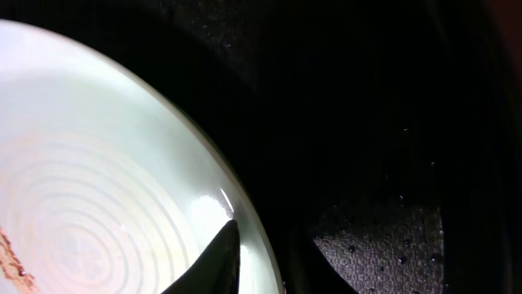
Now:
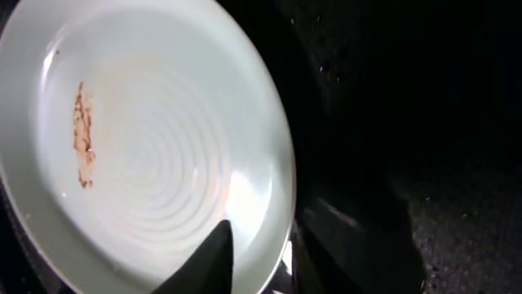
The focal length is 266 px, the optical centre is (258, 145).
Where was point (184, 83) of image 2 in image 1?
[25, 138]
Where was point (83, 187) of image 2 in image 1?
out of view
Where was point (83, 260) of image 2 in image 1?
out of view
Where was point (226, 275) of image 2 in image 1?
on the gripper
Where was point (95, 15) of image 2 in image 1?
out of view
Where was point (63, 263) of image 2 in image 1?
out of view
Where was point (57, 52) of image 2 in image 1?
out of view
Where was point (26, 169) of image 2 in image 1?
out of view
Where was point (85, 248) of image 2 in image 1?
out of view
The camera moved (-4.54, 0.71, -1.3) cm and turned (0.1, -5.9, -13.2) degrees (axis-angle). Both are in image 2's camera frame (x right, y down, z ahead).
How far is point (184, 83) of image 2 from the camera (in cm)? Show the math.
Same point in image 1: (25, 138)
Lens distortion: small
With the camera's turn undone = (25, 138) rotated by (-0.1, 5.9, 13.2) degrees = (76, 93)
Parallax in x = 76 - 184 = -108 px
Pixels from centre = 76 - 258 = -182 px
Depth = (focal length · move right - pixels from centre · move ahead) / parallax = (266 · (-4.54) - (-182) · (-1.3)) / (-108) = (-1207.64 - 236.6) / (-108) = -1444.24 / (-108) = 13.4 cm
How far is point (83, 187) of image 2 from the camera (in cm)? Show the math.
Same point in image 1: out of view, so can't triangulate
Depth ≈ 17.3 cm
